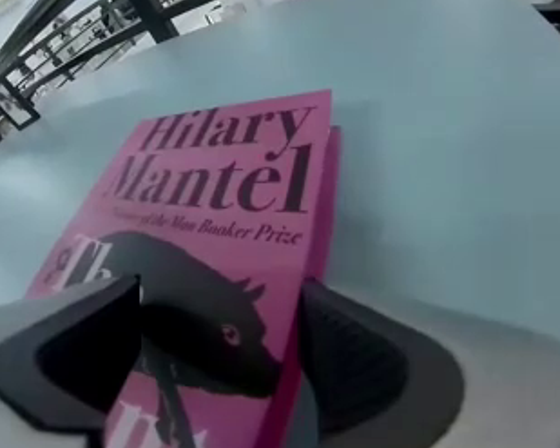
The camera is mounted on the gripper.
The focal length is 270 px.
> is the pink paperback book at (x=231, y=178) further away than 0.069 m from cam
Yes.
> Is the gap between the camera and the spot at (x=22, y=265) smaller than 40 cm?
Yes.
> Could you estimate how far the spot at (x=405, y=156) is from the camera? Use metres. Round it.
0.16 m.
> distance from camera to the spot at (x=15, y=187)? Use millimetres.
328 mm.
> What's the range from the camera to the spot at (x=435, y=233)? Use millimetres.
132 mm.
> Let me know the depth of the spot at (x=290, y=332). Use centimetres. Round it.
10 cm.
